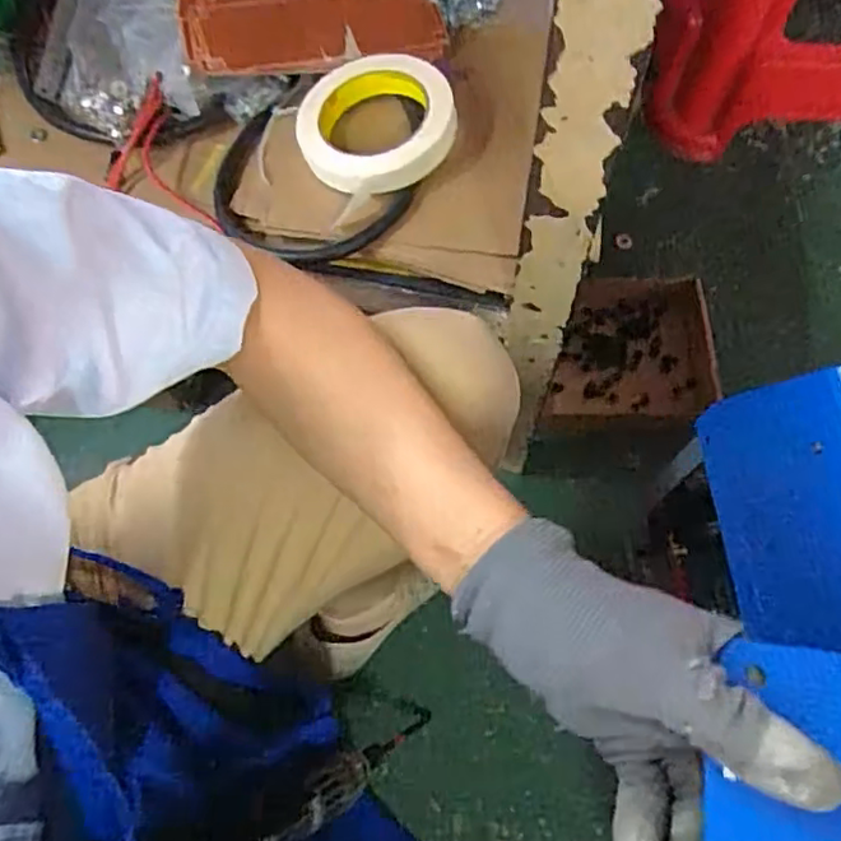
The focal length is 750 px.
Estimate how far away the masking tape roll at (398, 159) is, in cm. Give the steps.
Endpoints: (295, 123), (457, 123)
True span ≈ 11.5 cm
Apparent span = 457 − 295 = 162 px
Depth = focal length × true span ÷ apparent span = 750 × 11.5 ÷ 162 = 53.2 cm
